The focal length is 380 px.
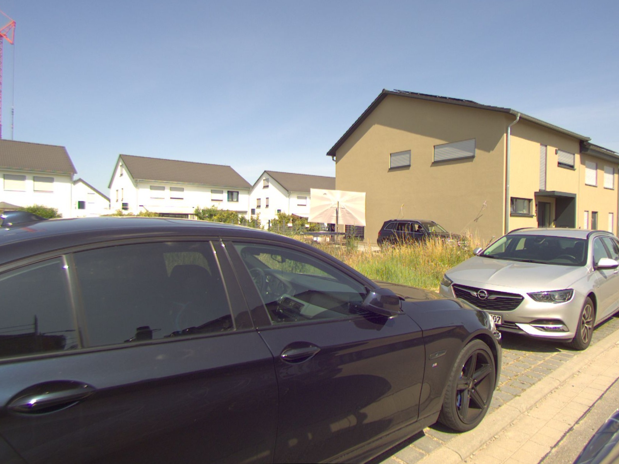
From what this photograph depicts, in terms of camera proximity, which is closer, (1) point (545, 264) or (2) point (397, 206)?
(1) point (545, 264)

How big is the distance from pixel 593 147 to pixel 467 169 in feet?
30.0

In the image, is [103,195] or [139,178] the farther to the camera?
[103,195]

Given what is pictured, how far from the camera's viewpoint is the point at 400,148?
838 inches

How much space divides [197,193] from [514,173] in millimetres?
36031

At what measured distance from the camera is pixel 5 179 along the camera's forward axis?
112 feet

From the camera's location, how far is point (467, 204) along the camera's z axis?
59.5 feet

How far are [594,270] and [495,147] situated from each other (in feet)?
43.7

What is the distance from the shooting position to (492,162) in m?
17.1

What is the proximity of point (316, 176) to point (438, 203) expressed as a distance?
4383 cm

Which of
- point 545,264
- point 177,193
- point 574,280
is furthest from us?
point 177,193

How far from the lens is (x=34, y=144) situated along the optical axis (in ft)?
132

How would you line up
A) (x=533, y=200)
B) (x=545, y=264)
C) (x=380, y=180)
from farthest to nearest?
(x=380, y=180) → (x=533, y=200) → (x=545, y=264)

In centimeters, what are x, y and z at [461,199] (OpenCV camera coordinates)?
(731, -150, 1833)

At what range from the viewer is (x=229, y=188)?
47.8m

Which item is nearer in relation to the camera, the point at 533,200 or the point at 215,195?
the point at 533,200

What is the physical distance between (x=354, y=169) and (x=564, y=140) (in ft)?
37.5

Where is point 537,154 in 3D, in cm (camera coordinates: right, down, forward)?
(1092, -360, 1829)

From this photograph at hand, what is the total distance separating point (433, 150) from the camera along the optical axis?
1957 centimetres

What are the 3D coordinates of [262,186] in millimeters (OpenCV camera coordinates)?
(-7129, -6626, 58785)

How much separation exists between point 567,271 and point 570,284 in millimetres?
337

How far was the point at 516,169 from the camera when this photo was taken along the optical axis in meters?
17.2

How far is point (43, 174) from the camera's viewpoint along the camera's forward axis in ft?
118
